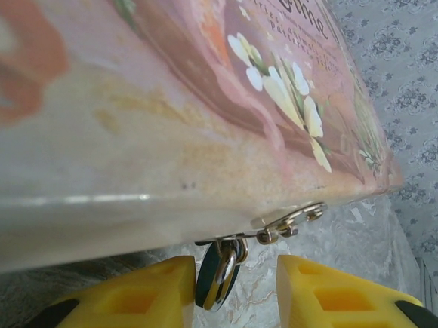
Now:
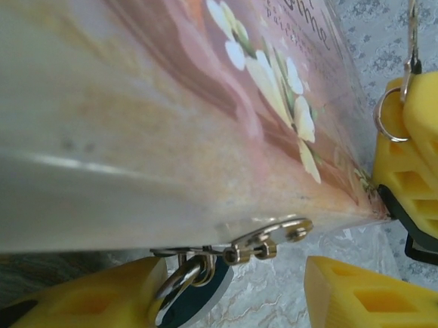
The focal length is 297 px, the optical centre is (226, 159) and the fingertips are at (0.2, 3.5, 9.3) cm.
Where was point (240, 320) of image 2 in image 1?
[264, 302]
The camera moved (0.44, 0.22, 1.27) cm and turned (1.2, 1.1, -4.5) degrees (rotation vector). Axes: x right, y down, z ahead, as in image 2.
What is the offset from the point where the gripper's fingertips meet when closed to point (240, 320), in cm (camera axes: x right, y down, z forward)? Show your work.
Same point in image 1: (264, 302)
Lens distortion: small
Without the rotation = (264, 302) rotated by (-1.2, -1.1, 4.5) degrees = (247, 312)
Parallax in y = 312 - 320 = -8 px, too small to triangulate
Depth ~ 15.5 cm
Right of the camera = (x - centre x) * depth / focal length = (240 - 226) * 15.5 / 297 = 0.7 cm
Down from the camera = (y - centre y) * depth / focal length = (320 - 159) * 15.5 / 297 = 8.4 cm
Offset = (right, down, depth) - fingertips = (0.7, 8.4, 15.5) - (0.2, 3.5, 9.3) = (0.5, 4.9, 6.2) cm
Between the fingers? no
